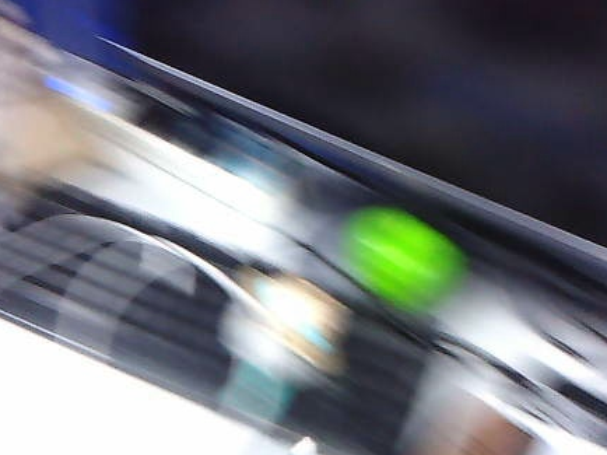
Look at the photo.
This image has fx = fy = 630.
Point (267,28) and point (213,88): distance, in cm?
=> 8.9cm
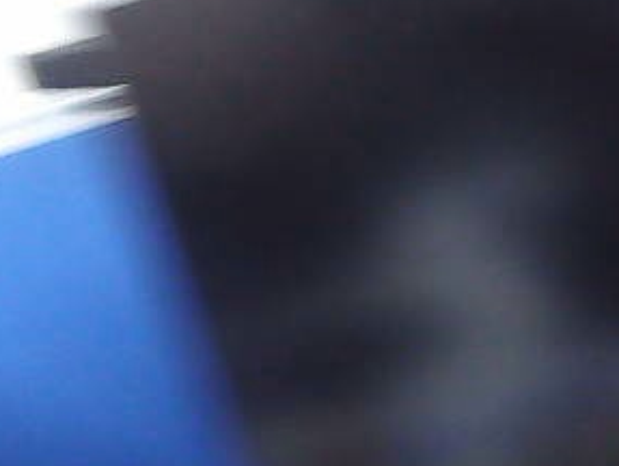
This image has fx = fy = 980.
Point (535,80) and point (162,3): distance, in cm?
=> 20.0cm
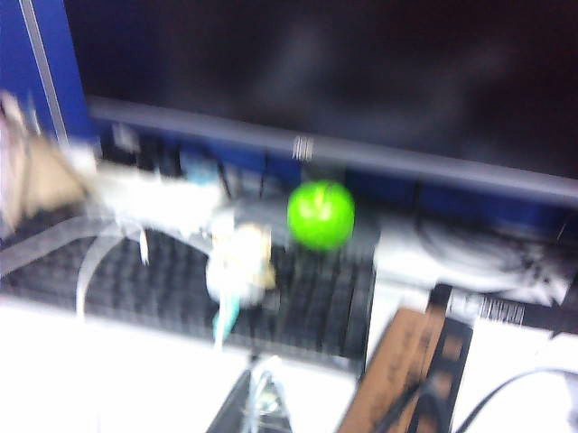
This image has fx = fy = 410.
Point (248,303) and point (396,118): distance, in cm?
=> 23.0cm
